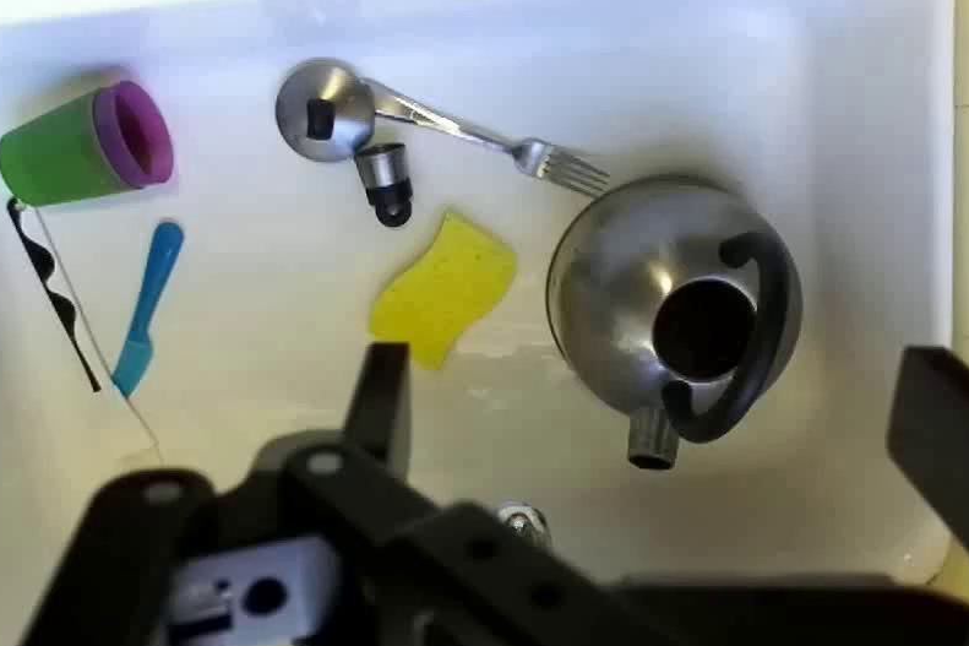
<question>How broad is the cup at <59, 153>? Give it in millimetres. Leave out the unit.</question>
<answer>50</answer>
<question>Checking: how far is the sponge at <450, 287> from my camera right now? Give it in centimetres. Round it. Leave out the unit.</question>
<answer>54</answer>
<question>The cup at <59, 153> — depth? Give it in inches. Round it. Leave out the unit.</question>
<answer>18</answer>
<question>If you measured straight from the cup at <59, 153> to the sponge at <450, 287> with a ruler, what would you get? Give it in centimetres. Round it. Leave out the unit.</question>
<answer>22</answer>
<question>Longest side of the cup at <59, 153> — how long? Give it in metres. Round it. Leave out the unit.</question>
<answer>0.09</answer>
